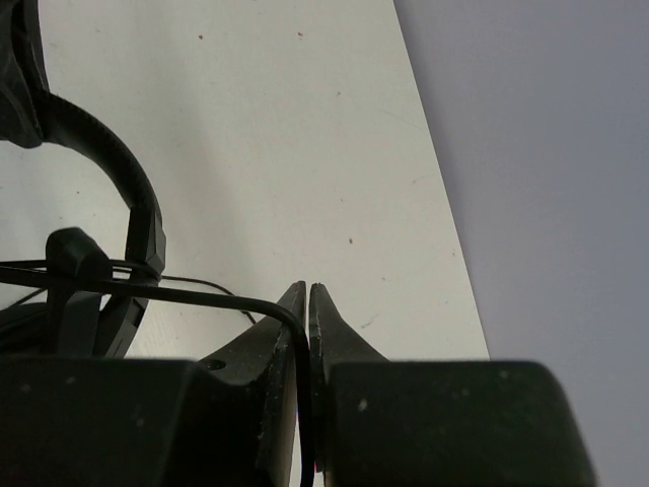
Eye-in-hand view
Tell me how far into the scene the point at 627,419 sits, measured from the camera. Roughly is fine. Answer in a sentence.
=> That's 52cm.
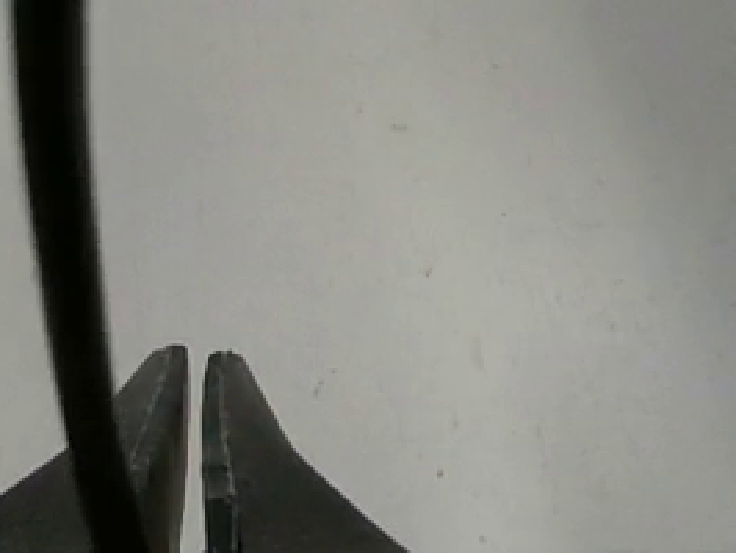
Tell me how far into the scene the point at 361,172 sits, measured from the camera. Roughly is fine. Answer in a sentence.
=> That's 41cm.
